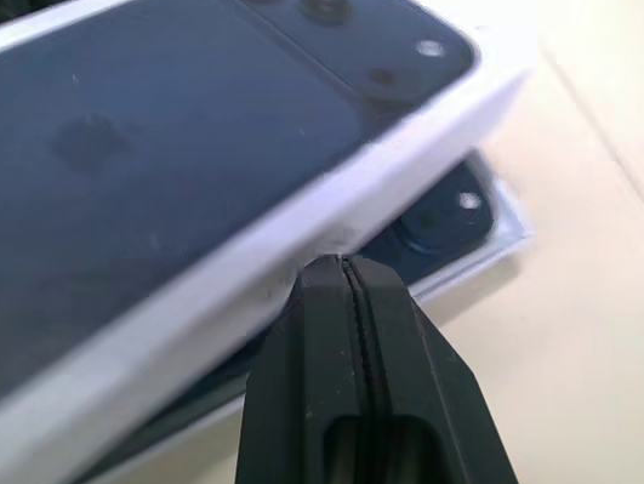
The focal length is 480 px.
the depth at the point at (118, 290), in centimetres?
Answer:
I'd estimate 8.1cm.
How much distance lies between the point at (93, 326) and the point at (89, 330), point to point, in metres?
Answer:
About 0.001m.
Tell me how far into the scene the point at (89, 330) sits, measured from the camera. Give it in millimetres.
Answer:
Roughly 78mm.
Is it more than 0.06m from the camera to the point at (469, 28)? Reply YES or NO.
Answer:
YES
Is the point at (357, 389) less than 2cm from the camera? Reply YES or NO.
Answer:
NO
